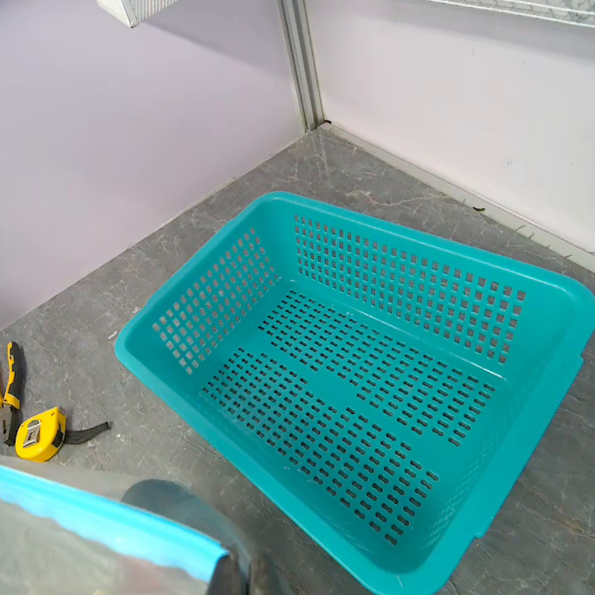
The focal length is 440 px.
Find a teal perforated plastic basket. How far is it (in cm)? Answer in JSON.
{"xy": [366, 356], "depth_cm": 46.9}
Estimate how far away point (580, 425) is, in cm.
36.9
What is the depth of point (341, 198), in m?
0.649
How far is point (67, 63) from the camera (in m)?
0.617
